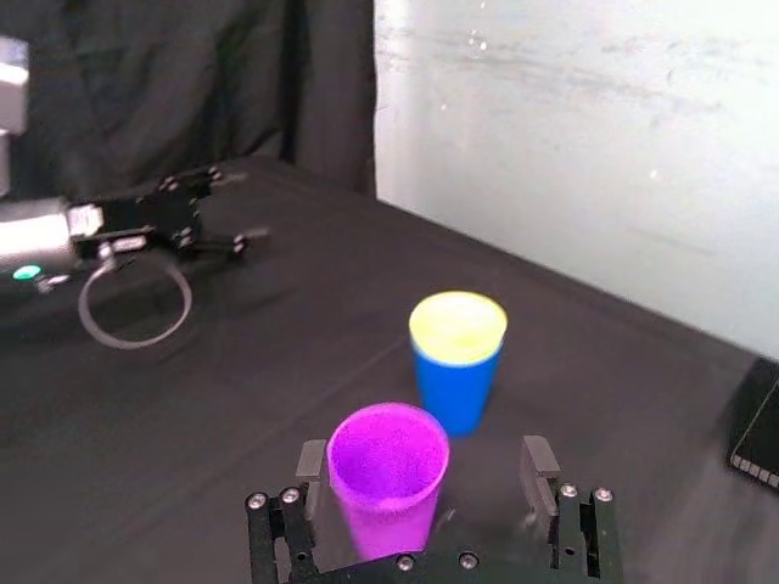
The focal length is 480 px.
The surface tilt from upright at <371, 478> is 8 degrees.
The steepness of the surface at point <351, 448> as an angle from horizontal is 84 degrees.
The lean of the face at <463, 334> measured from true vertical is 88 degrees.
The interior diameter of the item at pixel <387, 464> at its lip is 6 cm.
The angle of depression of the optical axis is 35 degrees.
